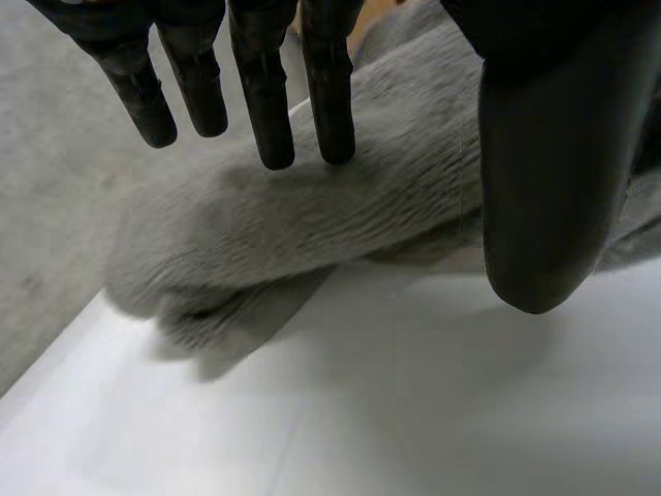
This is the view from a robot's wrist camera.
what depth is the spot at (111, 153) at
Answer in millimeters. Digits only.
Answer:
687
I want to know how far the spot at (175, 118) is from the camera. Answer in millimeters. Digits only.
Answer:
809
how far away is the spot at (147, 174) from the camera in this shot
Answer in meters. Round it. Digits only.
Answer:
0.73
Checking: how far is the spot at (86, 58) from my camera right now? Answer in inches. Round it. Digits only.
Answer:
28
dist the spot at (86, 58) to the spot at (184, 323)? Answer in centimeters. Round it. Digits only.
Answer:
74
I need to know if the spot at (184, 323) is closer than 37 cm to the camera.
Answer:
yep
